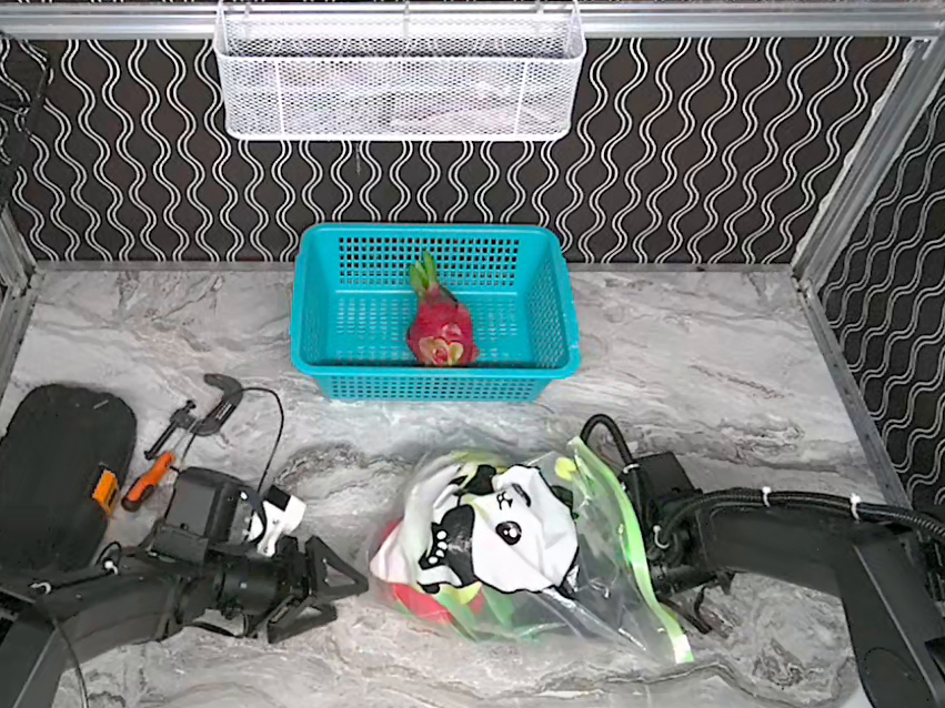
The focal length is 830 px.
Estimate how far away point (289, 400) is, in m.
1.08
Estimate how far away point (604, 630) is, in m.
0.77
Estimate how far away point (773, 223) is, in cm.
121.9
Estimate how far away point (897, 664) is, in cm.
48.3
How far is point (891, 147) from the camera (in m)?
1.07
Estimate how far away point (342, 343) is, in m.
1.15
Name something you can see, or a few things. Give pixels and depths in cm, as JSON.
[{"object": "white wire mesh basket", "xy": [393, 72], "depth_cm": 105.3}]
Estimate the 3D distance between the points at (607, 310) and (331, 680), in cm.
64.5
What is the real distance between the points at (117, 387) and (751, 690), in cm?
83.3
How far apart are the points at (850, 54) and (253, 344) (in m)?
0.83
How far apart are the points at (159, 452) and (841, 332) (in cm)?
97.3
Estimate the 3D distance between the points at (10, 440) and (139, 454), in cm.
14.9
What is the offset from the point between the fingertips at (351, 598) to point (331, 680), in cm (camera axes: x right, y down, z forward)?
-2.1, 8.4, -0.5
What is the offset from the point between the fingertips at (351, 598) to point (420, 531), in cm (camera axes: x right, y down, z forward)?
7.0, -7.6, -2.4
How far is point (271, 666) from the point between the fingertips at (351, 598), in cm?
11.2
